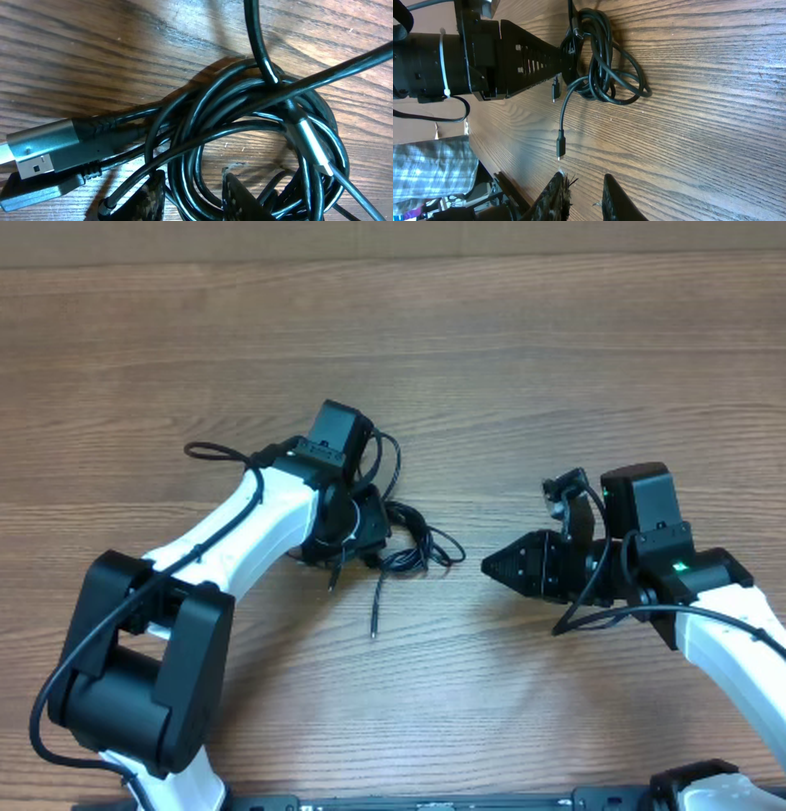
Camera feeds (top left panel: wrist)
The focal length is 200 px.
Determine the left-right offset of the grey USB plug at (x=42, y=150) from the fingertips. Give it in m. Tell me briefly.
Answer:
That's 0.057 meters to the left.
